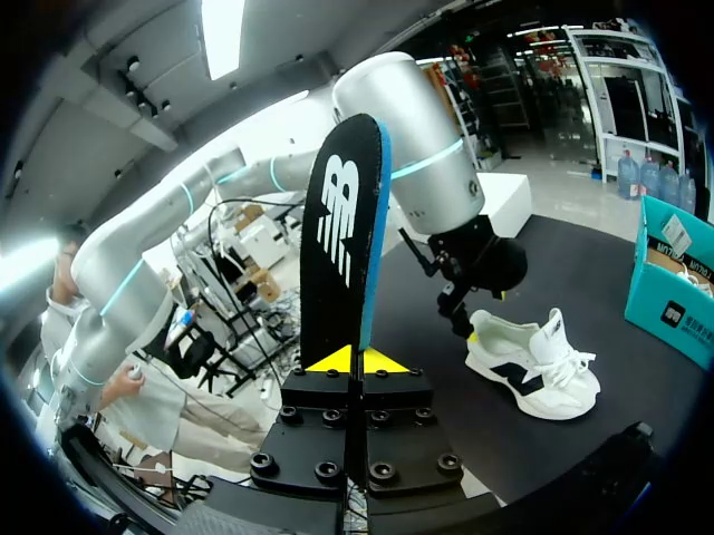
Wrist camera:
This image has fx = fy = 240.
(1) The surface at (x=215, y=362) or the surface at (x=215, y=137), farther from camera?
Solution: The surface at (x=215, y=137)
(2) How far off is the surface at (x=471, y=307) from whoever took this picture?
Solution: 512 millimetres
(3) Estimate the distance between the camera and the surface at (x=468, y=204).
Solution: 212 millimetres
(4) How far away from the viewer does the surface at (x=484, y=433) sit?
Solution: 276 millimetres
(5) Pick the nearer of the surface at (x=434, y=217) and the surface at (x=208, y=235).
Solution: The surface at (x=434, y=217)
